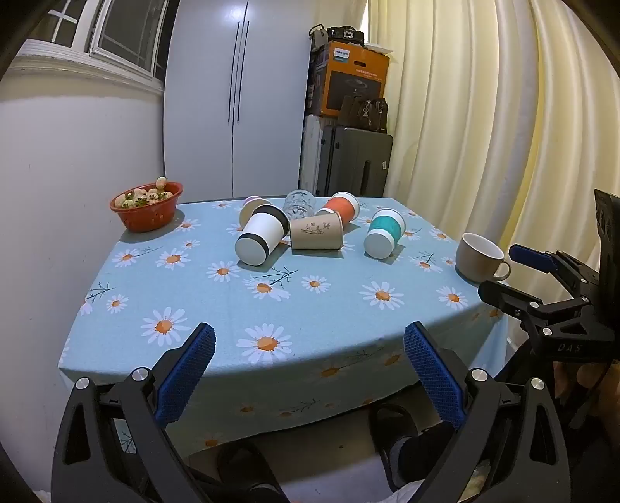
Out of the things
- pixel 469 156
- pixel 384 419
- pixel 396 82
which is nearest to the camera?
pixel 384 419

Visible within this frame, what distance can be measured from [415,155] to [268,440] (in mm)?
1474

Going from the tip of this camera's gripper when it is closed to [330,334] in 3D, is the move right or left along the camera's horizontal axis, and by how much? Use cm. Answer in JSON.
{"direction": "right", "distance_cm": 2.3}

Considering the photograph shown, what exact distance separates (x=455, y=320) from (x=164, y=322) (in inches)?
16.65

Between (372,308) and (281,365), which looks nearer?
(281,365)

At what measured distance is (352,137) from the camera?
47.62 inches

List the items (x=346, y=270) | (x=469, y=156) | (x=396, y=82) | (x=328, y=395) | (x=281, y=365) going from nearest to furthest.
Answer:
1. (x=281, y=365)
2. (x=328, y=395)
3. (x=346, y=270)
4. (x=469, y=156)
5. (x=396, y=82)

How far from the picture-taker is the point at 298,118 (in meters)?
1.51

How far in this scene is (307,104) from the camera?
148.3cm

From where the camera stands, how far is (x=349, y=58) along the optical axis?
3.586ft

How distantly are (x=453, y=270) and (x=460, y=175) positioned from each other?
762 mm

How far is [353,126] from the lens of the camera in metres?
1.24

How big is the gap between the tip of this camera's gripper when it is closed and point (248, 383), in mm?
161

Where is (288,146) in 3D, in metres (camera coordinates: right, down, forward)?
(-0.166, -0.821, 1.610)

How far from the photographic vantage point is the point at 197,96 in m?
1.19

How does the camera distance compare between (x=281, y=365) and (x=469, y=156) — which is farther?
(x=469, y=156)

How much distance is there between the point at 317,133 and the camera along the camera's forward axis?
146.1 cm

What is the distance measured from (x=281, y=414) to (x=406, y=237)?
0.45 m

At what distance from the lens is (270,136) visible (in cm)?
152.5

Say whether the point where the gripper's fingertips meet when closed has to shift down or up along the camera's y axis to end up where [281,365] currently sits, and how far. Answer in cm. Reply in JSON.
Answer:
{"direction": "down", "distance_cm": 7.9}

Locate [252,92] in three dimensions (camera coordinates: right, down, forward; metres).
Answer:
(-0.402, -1.133, 1.305)

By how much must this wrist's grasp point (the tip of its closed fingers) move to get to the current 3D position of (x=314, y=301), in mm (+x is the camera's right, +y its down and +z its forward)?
(5, 23, 192)

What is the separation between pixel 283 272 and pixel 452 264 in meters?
0.35

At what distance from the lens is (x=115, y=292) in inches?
10.89

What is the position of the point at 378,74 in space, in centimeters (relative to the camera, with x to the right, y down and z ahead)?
(44.8, -122.8, 119.5)

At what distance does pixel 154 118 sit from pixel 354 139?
127.7 centimetres
